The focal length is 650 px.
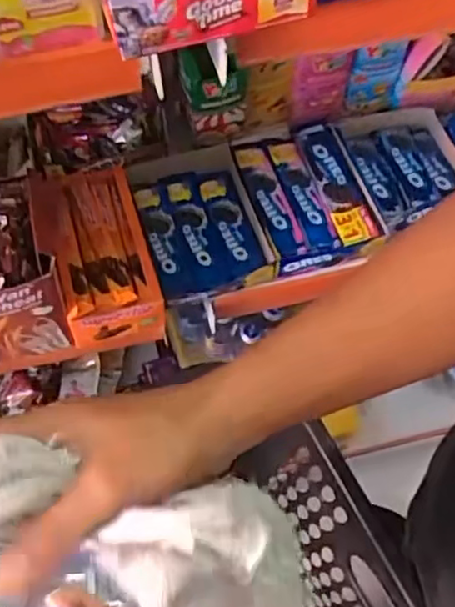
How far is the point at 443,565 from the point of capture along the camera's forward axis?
390 mm

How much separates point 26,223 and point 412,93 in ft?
1.806

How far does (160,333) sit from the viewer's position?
775 mm

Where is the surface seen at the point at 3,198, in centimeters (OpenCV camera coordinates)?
(-23.3, -11.0, 65.7)

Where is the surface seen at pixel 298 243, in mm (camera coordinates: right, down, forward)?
(85, -73, 788)

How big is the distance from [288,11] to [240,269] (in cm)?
38.9

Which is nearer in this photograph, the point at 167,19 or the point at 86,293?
the point at 167,19

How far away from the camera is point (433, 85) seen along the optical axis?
88.7 cm

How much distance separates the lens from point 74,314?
2.248ft

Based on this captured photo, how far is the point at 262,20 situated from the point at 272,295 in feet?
1.383

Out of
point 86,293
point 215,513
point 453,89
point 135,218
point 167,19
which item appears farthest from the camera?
point 453,89

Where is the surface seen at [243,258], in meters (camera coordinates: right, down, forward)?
(0.019, -0.057, 0.798)

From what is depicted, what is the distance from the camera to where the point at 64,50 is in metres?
0.419

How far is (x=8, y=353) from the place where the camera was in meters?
0.714

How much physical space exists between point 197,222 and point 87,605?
1.988 feet

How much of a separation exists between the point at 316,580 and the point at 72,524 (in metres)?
0.361

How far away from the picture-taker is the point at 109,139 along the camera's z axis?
0.789 m

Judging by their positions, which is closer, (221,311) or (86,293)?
(86,293)

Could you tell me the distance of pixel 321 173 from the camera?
83.9cm

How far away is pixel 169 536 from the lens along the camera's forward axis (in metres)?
0.260

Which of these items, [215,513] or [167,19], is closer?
[215,513]

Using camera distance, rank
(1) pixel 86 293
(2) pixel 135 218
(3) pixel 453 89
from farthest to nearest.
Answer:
1. (3) pixel 453 89
2. (2) pixel 135 218
3. (1) pixel 86 293

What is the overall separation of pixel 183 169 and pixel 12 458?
2.028ft
